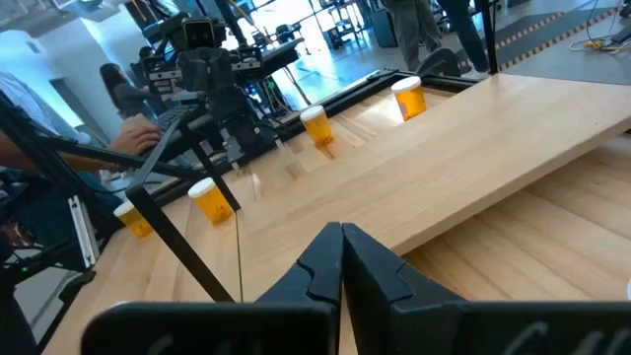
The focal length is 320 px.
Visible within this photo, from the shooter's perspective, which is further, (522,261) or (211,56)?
(211,56)

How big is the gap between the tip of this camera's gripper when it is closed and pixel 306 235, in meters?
0.213

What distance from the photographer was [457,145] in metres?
0.336

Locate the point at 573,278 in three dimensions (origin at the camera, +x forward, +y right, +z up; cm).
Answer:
(22.1, 18.0, -6.9)

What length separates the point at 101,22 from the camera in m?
3.835

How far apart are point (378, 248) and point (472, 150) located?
27.9 cm

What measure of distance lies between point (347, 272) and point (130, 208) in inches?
23.82

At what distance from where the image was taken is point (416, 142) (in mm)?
378

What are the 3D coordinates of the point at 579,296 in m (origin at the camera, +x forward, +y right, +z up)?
(0.209, 0.175, -0.077)

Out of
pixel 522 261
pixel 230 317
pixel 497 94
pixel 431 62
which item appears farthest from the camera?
pixel 431 62

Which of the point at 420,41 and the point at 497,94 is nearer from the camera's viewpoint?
the point at 497,94

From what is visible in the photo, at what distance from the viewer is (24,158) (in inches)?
24.60

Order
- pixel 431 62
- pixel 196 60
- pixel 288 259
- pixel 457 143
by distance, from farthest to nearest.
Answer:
pixel 431 62, pixel 196 60, pixel 457 143, pixel 288 259

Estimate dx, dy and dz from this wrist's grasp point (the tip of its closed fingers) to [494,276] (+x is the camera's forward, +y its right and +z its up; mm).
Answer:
(137, 129, -57)

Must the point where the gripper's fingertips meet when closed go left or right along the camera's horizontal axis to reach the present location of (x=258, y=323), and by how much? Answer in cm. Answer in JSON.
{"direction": "left", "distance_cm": 1.7}

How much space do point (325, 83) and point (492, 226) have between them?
4207mm

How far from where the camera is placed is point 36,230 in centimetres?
75.1

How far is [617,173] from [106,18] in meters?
4.930

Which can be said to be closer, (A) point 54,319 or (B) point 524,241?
(B) point 524,241

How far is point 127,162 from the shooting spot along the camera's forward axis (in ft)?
2.153

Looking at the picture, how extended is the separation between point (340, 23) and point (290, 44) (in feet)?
12.069

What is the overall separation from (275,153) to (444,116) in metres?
0.377

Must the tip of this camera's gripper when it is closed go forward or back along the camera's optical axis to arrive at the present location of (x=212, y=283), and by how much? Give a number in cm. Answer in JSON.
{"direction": "forward", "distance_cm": 12.4}

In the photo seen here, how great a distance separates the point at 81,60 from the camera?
12.254 feet

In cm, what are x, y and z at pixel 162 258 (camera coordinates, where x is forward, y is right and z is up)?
(50.5, -23.9, -12.6)

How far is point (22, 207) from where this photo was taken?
2.420 ft

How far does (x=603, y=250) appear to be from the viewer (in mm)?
227
